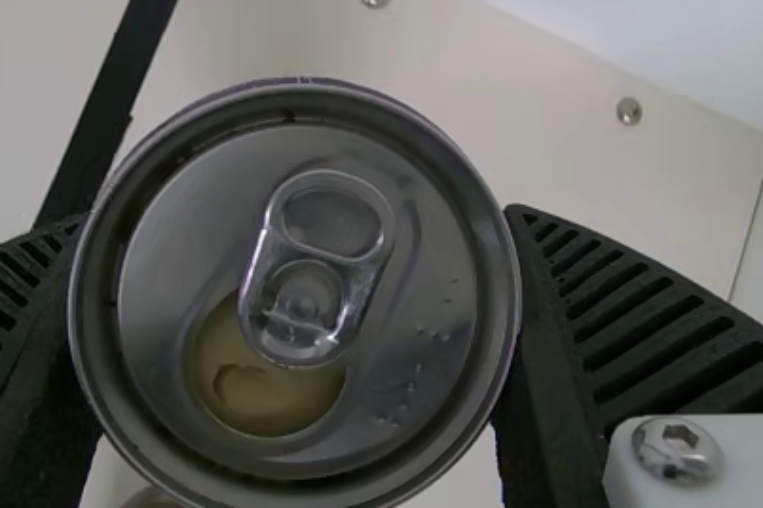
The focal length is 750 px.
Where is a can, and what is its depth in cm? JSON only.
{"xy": [295, 279], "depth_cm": 8.9}
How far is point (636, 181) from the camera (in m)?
0.366
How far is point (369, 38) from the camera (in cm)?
33.9
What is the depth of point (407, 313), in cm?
9.2
